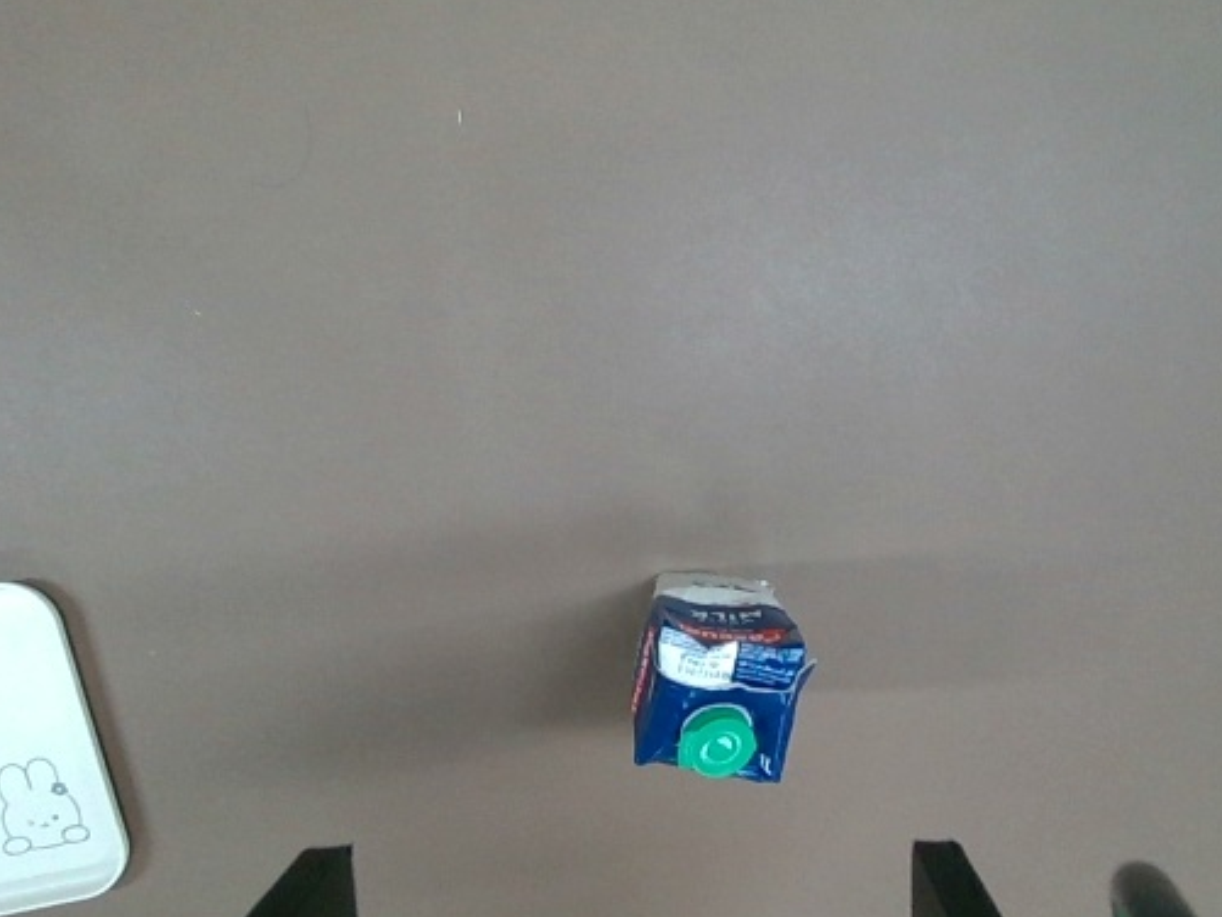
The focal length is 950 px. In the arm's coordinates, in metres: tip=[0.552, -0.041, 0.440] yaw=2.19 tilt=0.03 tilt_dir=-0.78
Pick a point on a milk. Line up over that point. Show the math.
Milk: at (715, 708)
Where the gripper would land: (695, 524)
Offset right in the picture ~ 0.013 m
Offset up in the picture ~ -0.055 m
Picture right, in the arm's axes = (cos(yaw), sin(yaw)) = (cos(2.19), sin(2.19)) = (-0.580, 0.814)
Picture up, in the arm's axes = (-sin(yaw), cos(yaw)) = (-0.814, -0.580)
Move = offset right * picture right + offset up * picture up = 0.013 * (-0.580, 0.814) + (-0.055) * (-0.814, -0.580) = (0.037, 0.042) m
Target = tip + move = (0.552, -0.041) + (0.037, 0.042) = (0.589, 0.001) m
Distance to move = sqrt(0.037**2 + 0.042**2) = 0.056 m
Lined up already (within 0.02 m)? 0.056 >= 0.02, so no
